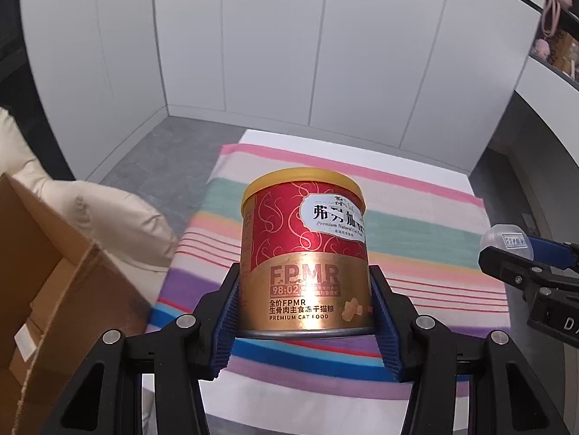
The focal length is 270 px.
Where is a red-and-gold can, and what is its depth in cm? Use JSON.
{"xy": [304, 257], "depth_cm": 8.6}
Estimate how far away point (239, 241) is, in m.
0.39
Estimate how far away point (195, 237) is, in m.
0.38
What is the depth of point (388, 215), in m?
0.45
